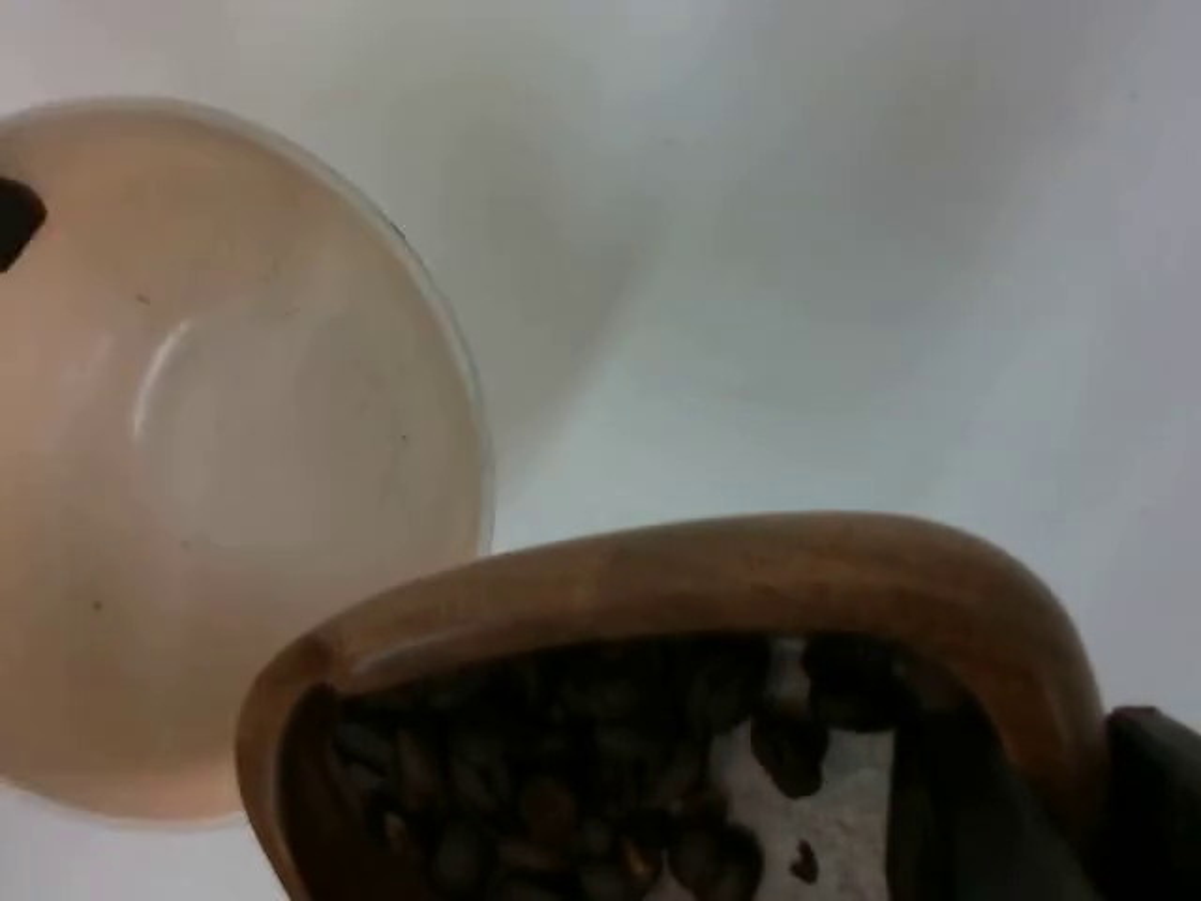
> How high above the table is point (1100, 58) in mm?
0 millimetres.
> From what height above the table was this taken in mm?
342 millimetres.
